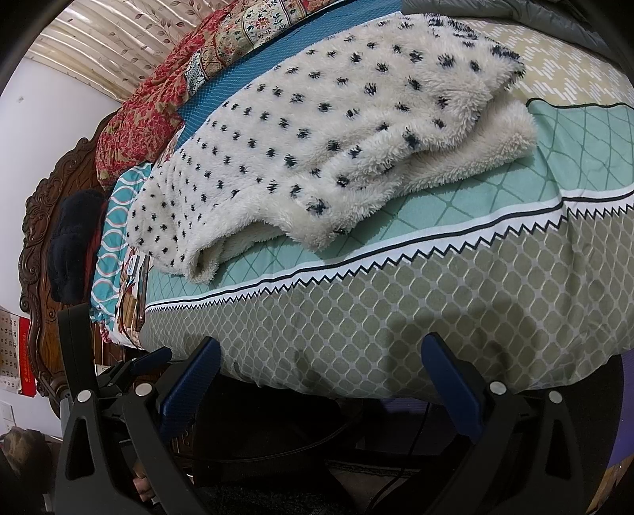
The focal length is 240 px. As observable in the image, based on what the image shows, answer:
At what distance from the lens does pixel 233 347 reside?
0.705ft

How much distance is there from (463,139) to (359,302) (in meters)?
0.124

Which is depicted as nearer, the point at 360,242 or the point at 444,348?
the point at 444,348

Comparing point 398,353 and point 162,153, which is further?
point 162,153

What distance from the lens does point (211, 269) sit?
25.1cm

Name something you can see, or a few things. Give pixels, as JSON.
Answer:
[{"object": "carved wooden headboard", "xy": [40, 222]}]

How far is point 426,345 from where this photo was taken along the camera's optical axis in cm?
10.1

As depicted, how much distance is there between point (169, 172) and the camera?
252mm

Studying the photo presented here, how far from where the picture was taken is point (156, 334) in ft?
1.102

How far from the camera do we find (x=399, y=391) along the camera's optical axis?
13.6 cm

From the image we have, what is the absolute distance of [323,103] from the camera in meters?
0.136

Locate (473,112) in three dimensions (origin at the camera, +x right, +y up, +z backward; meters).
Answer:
(0.083, 0.084, -0.091)

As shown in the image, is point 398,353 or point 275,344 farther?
point 275,344

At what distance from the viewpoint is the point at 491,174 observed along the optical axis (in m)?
0.119

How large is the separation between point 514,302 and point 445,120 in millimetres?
108

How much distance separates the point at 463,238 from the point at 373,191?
0.205 ft

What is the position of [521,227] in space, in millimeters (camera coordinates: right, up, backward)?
(118, 24, -104)

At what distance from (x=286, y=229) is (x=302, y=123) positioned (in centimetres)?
7.6
